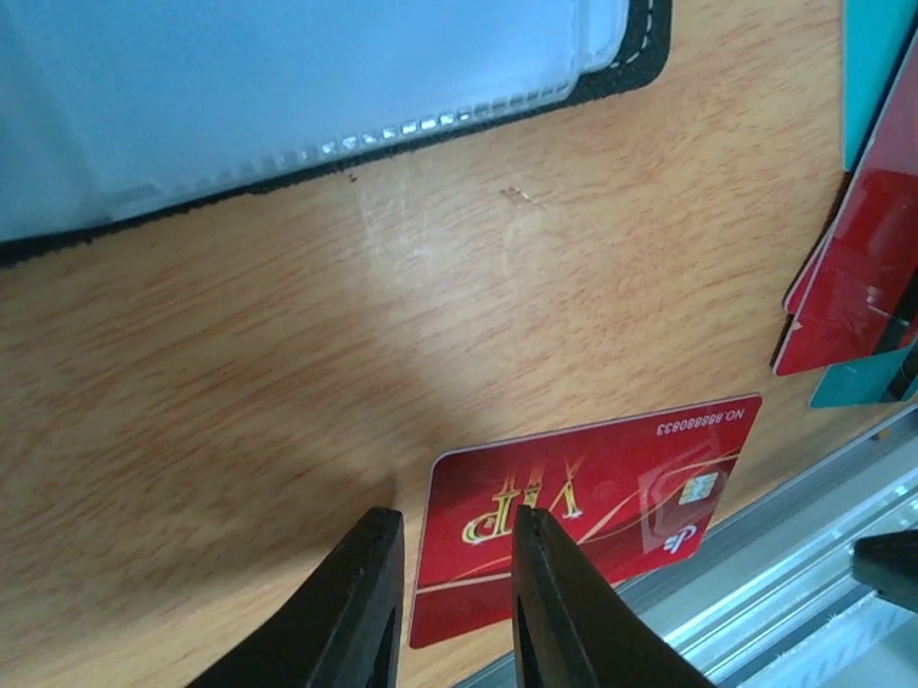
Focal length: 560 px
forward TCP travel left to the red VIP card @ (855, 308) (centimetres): 5
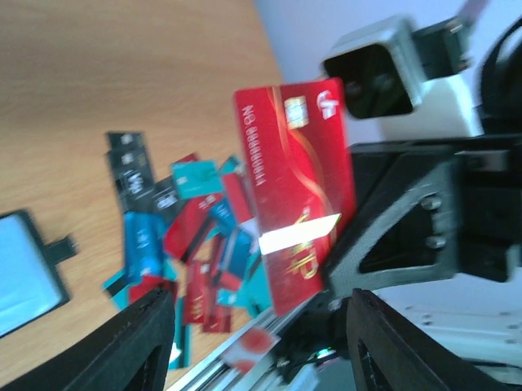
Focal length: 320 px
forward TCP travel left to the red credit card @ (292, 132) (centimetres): 5
